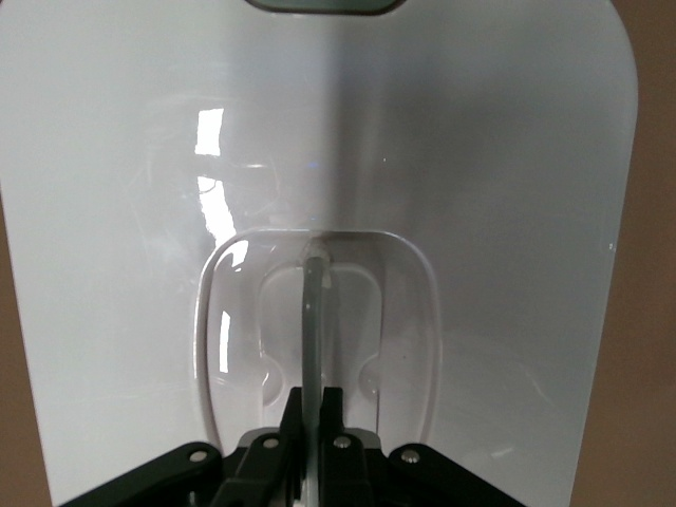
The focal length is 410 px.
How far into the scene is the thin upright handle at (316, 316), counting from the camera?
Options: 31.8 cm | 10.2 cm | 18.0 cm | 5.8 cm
18.0 cm
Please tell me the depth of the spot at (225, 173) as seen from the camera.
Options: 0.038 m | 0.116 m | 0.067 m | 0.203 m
0.203 m
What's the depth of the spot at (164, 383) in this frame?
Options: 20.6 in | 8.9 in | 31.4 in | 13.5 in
8.9 in
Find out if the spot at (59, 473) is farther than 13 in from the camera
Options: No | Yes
No
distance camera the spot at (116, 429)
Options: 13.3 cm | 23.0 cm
23.0 cm
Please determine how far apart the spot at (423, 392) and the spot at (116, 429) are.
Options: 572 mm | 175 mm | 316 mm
175 mm
